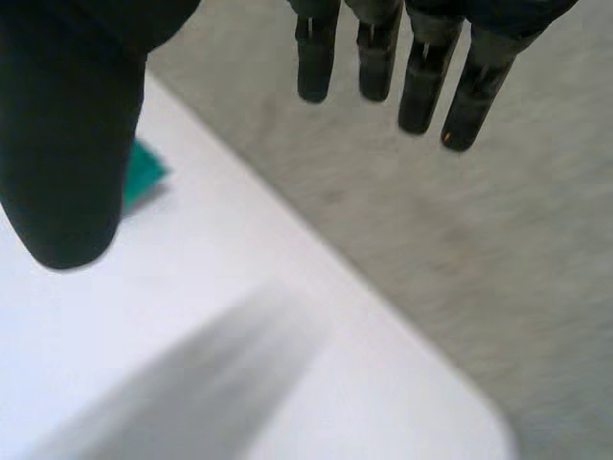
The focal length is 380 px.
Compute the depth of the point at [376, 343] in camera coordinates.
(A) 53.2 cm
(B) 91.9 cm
A
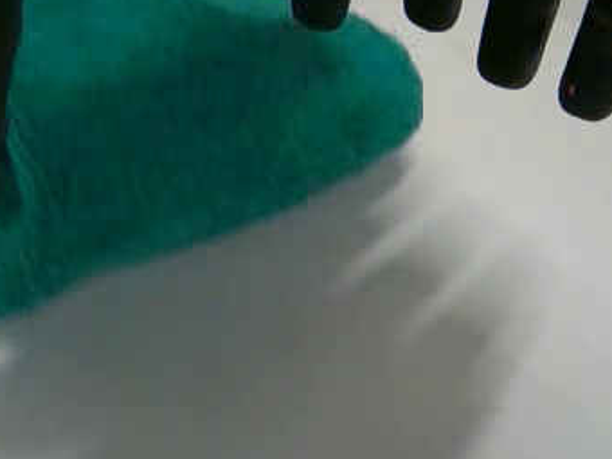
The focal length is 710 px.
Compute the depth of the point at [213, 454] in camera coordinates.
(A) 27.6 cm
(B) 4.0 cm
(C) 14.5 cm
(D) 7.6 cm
C
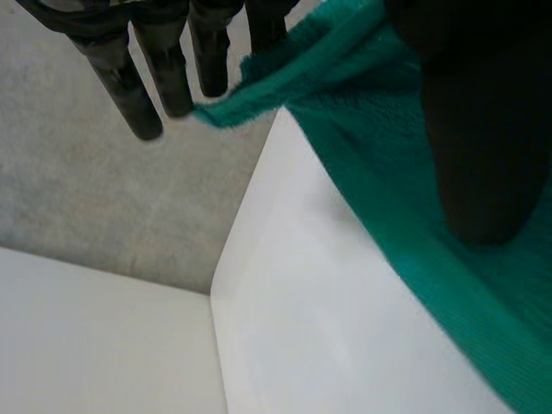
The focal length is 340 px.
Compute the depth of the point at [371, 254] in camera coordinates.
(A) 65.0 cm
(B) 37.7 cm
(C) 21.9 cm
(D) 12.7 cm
C
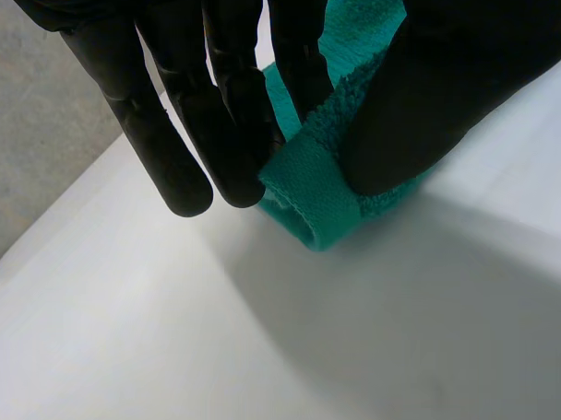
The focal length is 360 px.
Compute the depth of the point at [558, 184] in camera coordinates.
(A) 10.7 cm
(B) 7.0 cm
A
